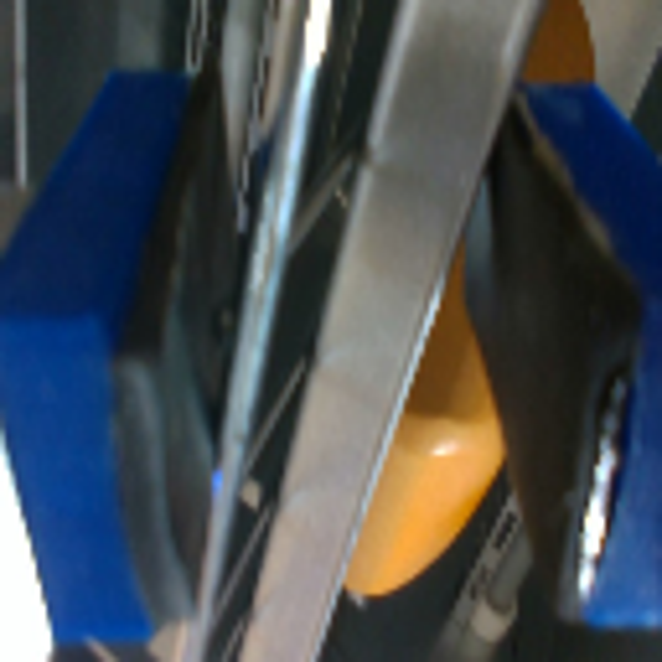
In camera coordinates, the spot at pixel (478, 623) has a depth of 0.246 m.
